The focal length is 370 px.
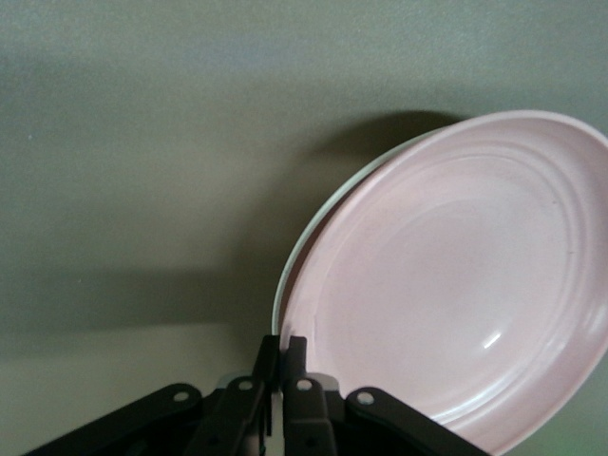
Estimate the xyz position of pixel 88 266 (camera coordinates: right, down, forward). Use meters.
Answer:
(-0.106, 0.017, 0.178)

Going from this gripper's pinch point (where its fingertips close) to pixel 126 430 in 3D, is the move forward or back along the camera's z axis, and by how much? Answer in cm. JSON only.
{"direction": "back", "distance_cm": 6.7}

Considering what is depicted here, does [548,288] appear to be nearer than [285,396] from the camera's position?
No

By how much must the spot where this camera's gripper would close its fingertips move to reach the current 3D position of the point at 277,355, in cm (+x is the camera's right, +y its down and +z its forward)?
(-0.1, -1.3, -1.7)

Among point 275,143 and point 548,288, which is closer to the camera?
point 275,143

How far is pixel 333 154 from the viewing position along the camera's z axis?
176mm

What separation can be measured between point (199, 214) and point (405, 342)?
0.12 m

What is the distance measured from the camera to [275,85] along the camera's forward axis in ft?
0.52

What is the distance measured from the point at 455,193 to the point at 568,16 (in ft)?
0.33

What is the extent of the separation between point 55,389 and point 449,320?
22.0 cm

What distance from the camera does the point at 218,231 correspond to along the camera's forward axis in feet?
0.60

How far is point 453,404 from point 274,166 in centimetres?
17.0

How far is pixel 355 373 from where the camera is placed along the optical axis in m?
0.19

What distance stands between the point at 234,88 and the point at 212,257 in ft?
0.27

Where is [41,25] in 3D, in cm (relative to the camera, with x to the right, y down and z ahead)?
(-9.9, -7.7, 13.6)

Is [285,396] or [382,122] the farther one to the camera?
[382,122]

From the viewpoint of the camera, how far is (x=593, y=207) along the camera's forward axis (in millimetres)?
176

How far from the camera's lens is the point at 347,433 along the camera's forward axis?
108mm

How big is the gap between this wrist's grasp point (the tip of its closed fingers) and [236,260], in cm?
6.0

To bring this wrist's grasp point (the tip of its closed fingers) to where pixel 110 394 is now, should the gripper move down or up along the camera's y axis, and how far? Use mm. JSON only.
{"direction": "down", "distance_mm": 32}

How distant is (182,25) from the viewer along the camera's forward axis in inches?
5.67

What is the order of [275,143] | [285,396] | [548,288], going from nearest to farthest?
[285,396] < [275,143] < [548,288]

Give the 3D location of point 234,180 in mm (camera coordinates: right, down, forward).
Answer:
(-34, -24, 173)

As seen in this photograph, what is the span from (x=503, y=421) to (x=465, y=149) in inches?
6.38

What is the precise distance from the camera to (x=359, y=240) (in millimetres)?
164

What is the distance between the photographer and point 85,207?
166mm

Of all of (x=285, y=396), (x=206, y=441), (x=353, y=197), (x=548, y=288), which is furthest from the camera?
(x=548, y=288)
